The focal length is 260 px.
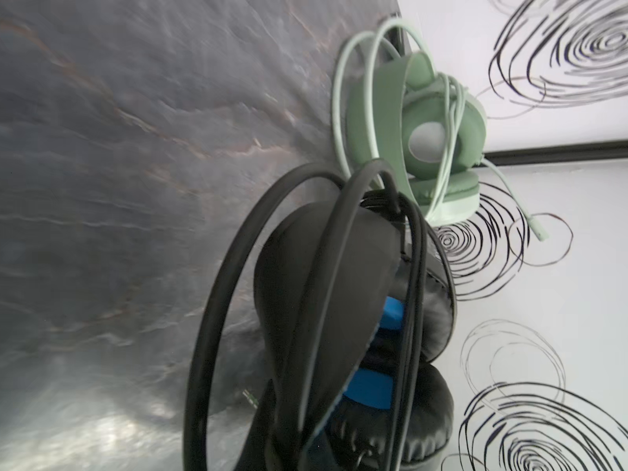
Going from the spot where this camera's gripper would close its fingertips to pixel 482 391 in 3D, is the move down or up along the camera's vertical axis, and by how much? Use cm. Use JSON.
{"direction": "down", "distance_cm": 30.9}

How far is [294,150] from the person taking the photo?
0.188m

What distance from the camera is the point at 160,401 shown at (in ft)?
0.375

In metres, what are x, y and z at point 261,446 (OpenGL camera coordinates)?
(-0.013, -0.049, -0.064)

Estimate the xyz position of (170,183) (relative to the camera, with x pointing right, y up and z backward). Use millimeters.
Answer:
(-65, 22, -113)

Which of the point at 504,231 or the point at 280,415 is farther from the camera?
the point at 504,231

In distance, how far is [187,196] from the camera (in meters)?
0.120

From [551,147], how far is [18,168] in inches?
36.39

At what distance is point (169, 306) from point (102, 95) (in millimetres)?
84

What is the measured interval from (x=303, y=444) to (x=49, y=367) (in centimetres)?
9.1

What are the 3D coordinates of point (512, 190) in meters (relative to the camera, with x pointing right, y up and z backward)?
(0.511, 0.109, -0.746)

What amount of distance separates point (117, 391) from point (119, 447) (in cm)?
2.3

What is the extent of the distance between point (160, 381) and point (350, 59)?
27.6 centimetres

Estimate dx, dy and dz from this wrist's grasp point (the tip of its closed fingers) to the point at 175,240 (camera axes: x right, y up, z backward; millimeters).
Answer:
(-54, 50, -24)

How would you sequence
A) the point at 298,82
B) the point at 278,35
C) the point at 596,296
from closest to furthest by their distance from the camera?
the point at 278,35 → the point at 298,82 → the point at 596,296

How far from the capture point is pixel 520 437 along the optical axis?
25.32 inches

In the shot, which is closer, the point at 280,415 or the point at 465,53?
the point at 280,415

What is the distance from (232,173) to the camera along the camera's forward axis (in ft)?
0.467

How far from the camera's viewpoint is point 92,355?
91 mm

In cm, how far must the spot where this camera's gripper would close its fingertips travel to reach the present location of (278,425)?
3.5

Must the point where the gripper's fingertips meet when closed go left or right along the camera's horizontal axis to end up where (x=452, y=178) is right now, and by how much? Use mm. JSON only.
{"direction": "right", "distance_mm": 155}

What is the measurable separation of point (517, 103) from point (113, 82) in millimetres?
707

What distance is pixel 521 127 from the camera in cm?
64.6

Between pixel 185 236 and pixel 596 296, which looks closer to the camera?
pixel 185 236

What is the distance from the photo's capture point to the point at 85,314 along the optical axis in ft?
0.288

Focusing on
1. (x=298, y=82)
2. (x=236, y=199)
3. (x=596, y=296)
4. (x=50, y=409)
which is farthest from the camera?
(x=596, y=296)

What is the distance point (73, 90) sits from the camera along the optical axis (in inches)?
3.23
